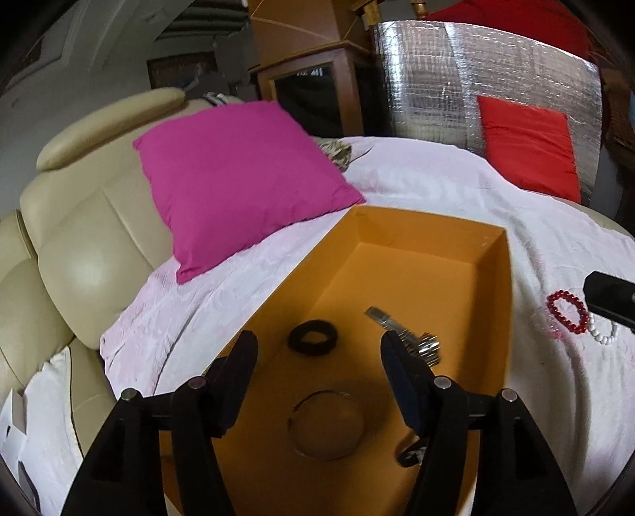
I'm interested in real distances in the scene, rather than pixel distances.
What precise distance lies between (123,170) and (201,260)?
351mm

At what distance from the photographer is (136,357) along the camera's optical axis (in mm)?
277

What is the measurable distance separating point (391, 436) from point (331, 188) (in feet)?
1.387

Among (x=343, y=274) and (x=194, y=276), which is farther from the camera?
(x=194, y=276)

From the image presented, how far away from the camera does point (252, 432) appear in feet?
0.563

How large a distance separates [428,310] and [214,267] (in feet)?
1.076

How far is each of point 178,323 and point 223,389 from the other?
0.935ft

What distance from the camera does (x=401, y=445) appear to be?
0.459 ft

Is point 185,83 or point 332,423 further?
point 185,83

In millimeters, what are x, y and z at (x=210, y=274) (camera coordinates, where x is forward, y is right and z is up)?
(368, -172, -3)

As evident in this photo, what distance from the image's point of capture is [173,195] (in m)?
0.354

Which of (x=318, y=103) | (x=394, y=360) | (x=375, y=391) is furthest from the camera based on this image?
(x=318, y=103)

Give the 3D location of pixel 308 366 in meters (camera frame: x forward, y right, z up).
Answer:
(0.213, -0.008, -0.086)

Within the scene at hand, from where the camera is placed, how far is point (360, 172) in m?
0.564

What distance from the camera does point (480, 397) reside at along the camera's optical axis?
66mm

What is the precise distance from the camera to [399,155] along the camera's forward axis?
1.784 feet

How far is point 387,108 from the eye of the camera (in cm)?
84.0

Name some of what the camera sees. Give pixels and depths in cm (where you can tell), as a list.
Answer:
- black hair tie [312, 336]
- pink cushion [238, 178]: 38.8 cm
- thin bangle [327, 426]
- orange box [491, 278]: 23.6 cm
